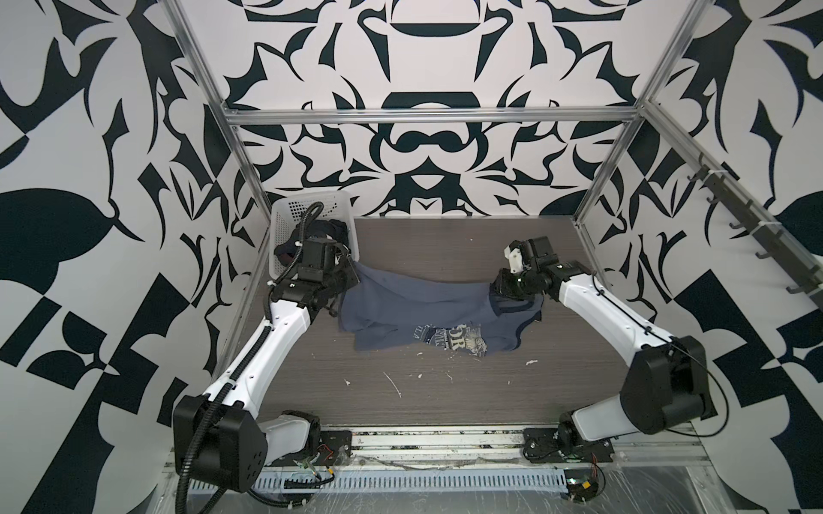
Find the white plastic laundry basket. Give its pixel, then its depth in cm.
(286, 213), 117.0 cm
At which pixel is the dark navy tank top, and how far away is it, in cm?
(336, 231), 106.5 cm
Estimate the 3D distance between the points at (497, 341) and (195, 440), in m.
0.720
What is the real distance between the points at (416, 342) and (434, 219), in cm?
52.5
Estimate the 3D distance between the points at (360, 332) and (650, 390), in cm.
68.5
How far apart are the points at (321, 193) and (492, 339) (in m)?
0.767
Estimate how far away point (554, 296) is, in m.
0.629
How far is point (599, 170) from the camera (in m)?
1.117
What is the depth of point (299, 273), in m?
0.620
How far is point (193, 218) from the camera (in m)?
0.842
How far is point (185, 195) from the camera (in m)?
0.811
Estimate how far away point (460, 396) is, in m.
0.834
